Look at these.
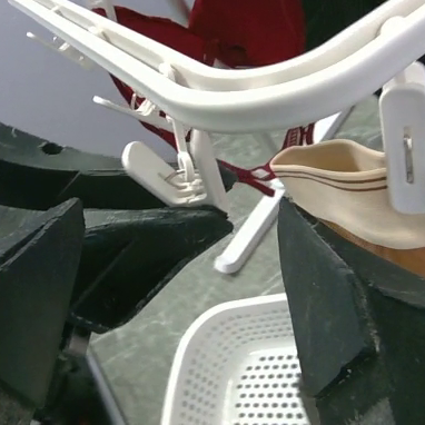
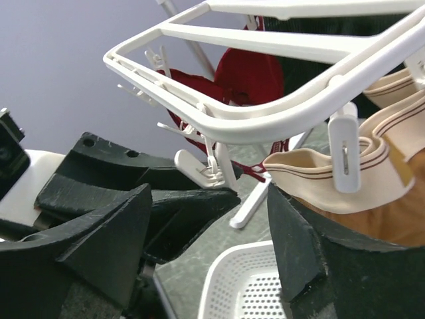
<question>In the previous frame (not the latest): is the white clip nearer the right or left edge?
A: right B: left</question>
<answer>A</answer>
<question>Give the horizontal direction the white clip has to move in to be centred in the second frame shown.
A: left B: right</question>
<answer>A</answer>
